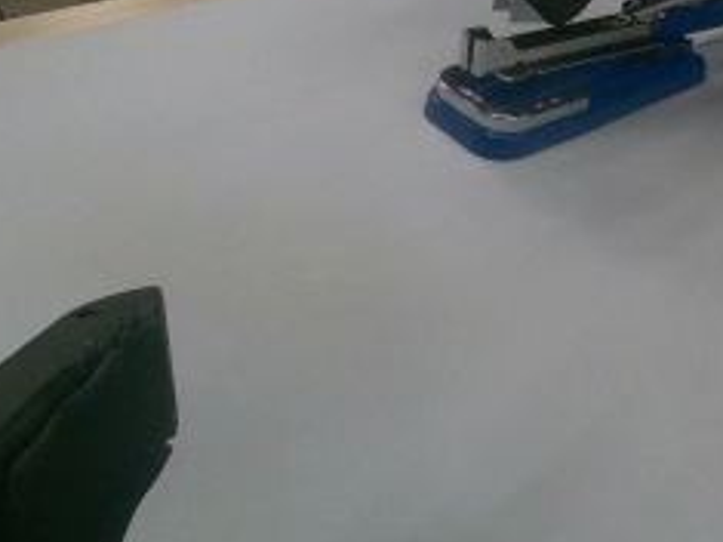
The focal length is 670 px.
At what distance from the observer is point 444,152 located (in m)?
0.263

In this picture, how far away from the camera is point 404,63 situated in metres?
0.324

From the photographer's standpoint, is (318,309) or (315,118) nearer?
(318,309)

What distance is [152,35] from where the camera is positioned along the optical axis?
0.356 m

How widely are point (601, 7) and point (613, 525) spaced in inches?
12.51

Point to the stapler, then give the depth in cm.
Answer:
(570, 75), 27.2 cm

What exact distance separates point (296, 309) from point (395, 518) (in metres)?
0.073

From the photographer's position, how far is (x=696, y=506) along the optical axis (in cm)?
15.0

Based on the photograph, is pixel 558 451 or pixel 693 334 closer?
pixel 558 451

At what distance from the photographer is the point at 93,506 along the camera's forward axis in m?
0.076

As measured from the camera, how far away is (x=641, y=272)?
0.209m

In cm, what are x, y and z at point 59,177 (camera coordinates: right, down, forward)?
(-11.3, -3.5, 25.8)

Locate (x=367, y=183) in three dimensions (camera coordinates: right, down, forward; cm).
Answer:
(0.3, -3.3, 24.9)

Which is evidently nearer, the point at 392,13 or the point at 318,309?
the point at 318,309

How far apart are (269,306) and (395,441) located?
0.061 meters

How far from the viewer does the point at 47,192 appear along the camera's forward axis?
0.819 feet

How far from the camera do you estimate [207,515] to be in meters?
0.154

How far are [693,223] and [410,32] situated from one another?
0.626 feet
